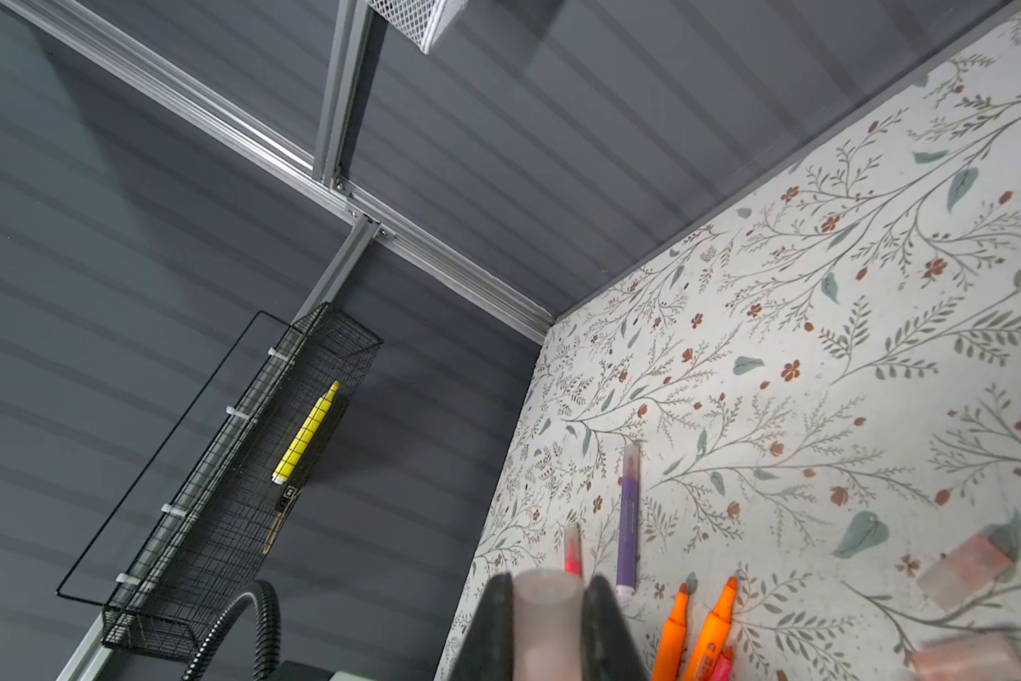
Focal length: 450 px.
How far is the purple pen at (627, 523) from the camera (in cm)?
39.6
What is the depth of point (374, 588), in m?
0.644
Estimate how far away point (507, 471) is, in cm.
72.4
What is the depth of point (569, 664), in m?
0.069
